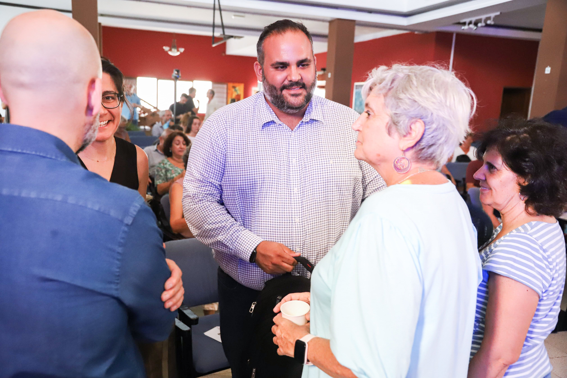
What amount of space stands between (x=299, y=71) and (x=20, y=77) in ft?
3.97

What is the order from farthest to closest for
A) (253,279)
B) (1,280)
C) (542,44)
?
(542,44), (253,279), (1,280)

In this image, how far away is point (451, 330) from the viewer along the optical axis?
36.4 inches

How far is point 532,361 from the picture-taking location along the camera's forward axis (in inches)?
47.3

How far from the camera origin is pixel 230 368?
2.10 meters

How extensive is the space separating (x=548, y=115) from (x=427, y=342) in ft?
10.0

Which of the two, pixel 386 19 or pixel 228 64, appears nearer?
pixel 386 19

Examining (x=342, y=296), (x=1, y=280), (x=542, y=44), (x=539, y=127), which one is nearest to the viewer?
(x=1, y=280)

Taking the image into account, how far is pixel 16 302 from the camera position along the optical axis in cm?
71

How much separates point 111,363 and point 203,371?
1337mm

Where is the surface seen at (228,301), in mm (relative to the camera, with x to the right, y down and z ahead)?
(-253, 515, 1809)

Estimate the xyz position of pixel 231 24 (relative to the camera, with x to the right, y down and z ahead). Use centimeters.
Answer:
(-137, -431, 1037)

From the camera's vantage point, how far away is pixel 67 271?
0.72 m

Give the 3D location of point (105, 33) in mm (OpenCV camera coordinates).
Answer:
(-5676, -4953, 12633)

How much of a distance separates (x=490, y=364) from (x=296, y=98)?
1213 mm

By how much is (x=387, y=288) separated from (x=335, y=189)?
36.5 inches

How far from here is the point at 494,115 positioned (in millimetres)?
9773

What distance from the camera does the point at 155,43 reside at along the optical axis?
43.8 feet

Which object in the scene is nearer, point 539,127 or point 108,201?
point 108,201

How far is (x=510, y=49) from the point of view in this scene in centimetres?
963

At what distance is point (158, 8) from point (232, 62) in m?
6.05

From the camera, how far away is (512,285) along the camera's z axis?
1077 mm

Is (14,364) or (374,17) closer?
(14,364)
